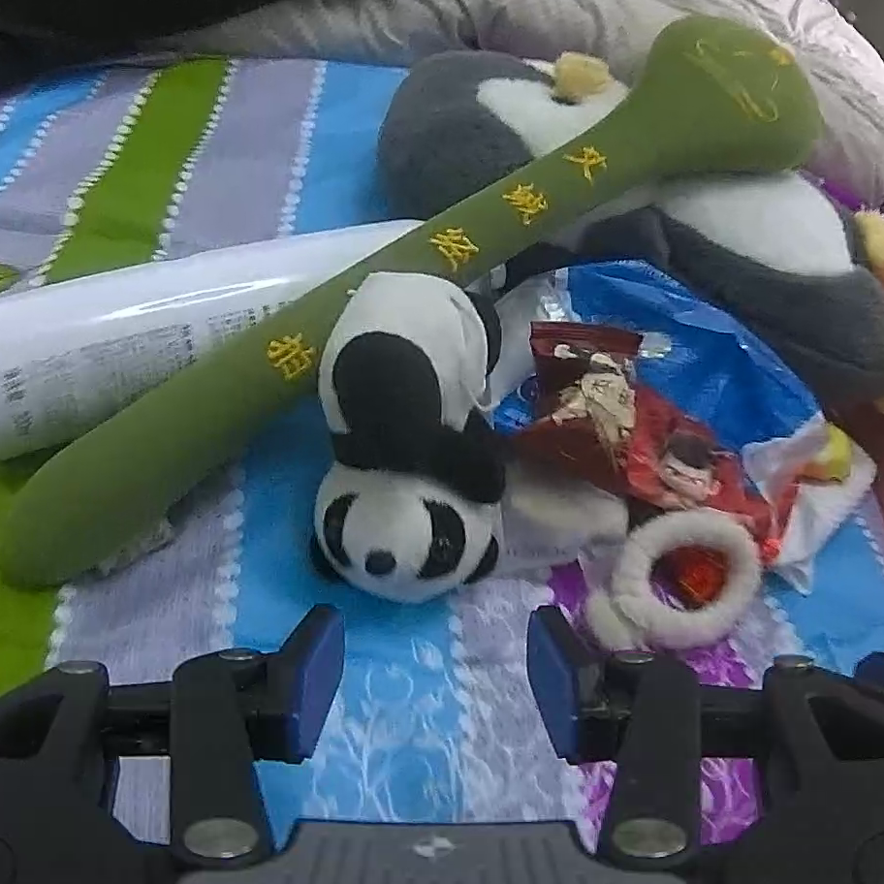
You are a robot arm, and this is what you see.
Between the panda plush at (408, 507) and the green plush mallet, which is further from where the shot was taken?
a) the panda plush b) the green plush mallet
b)

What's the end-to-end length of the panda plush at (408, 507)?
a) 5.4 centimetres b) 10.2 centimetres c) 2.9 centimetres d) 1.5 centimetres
b)

